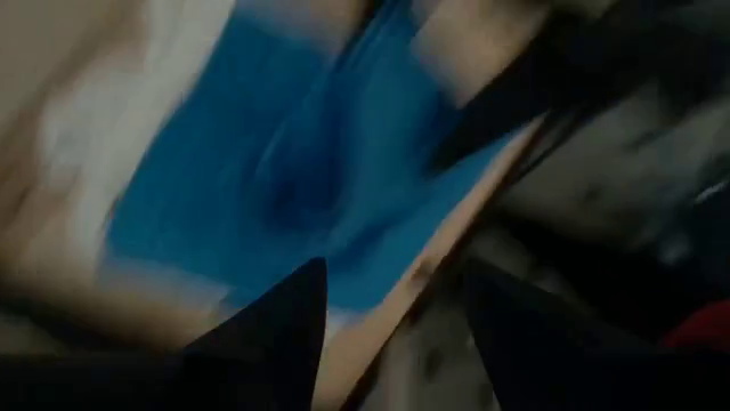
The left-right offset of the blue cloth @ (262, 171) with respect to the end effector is 91 mm to the left.
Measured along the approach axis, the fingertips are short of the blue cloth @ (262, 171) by 176 mm.
